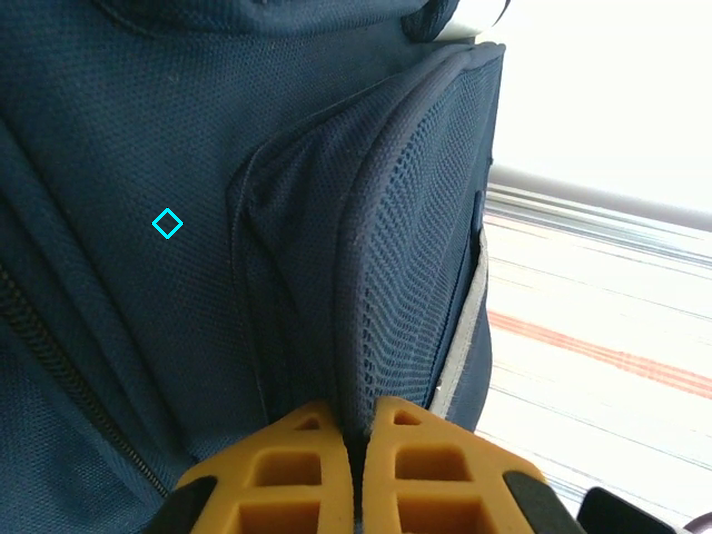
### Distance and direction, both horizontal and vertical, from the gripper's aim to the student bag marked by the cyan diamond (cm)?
left by 3.6; up by 4.3

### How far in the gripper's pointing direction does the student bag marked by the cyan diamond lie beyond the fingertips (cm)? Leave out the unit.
0.8

